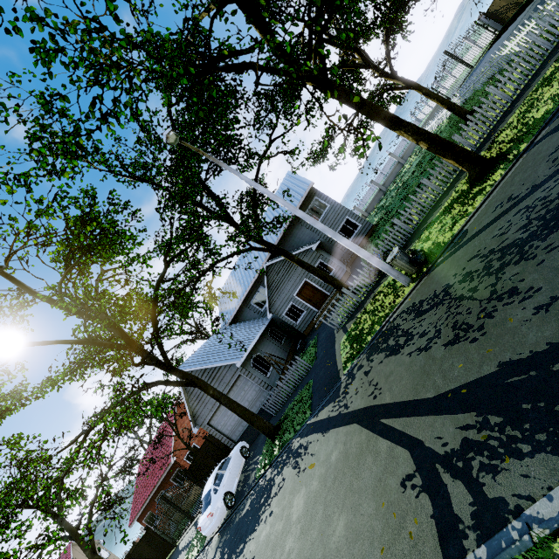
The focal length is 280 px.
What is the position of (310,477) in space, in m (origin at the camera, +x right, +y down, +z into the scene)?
(0.88, 5.63, 7.95)

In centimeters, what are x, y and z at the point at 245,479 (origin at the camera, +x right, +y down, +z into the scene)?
(-168, 1003, 1398)

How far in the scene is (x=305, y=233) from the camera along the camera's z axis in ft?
76.9

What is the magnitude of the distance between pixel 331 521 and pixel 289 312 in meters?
16.4

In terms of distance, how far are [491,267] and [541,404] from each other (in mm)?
3430

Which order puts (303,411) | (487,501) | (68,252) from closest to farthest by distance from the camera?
1. (487,501)
2. (303,411)
3. (68,252)

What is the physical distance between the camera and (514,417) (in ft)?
12.1

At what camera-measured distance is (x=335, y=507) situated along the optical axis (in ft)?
19.9

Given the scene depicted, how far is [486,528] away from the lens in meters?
3.25

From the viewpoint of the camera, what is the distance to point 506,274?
549cm

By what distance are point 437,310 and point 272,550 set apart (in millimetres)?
7704

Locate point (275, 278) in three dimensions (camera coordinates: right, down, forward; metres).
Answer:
(-0.30, -0.10, 21.67)

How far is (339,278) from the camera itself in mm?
20672

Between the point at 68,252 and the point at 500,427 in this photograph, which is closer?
the point at 500,427

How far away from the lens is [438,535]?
12.1 ft

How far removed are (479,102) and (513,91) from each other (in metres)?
4.92

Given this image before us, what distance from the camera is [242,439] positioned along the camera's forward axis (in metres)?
18.6

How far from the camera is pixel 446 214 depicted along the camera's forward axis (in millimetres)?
10273

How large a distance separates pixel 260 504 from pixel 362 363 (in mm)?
6492

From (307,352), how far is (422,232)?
10060 mm

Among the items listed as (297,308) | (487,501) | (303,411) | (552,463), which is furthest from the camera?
(297,308)

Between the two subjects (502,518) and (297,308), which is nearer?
(502,518)

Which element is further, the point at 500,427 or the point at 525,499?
the point at 500,427
